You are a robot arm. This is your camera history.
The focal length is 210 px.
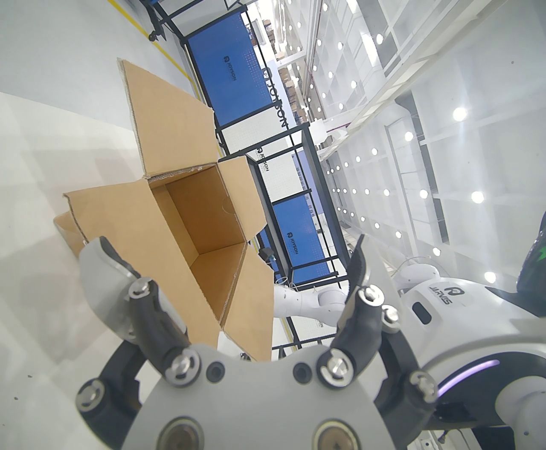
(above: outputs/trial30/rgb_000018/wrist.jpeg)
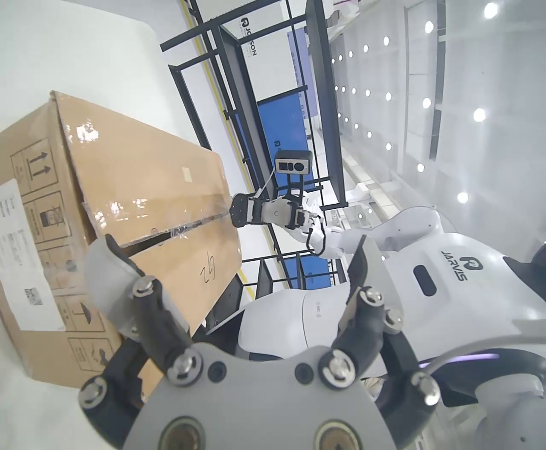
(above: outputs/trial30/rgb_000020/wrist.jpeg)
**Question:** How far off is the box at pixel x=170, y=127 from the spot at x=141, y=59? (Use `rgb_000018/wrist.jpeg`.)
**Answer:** roughly 239 centimetres

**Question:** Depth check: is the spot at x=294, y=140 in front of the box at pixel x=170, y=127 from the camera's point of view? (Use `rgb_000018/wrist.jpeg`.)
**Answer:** no

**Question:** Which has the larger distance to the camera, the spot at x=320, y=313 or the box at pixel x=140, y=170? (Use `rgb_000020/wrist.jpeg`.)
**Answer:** It's the spot at x=320, y=313.

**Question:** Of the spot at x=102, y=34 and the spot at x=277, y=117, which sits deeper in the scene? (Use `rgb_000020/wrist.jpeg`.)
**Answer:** The spot at x=277, y=117 sits farther back.

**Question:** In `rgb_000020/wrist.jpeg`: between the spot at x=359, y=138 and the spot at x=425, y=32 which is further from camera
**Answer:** The spot at x=359, y=138 is the more distant one.

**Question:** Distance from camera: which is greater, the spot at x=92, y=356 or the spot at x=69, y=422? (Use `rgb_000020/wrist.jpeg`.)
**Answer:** Farther: the spot at x=69, y=422

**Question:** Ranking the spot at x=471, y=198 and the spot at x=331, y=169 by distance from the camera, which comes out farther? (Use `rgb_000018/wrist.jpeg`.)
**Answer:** I think the spot at x=331, y=169.

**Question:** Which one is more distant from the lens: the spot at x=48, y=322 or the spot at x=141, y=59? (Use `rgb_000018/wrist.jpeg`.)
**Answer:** The spot at x=141, y=59.

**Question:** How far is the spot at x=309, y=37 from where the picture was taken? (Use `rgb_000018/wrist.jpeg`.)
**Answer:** Looks like 463 centimetres.

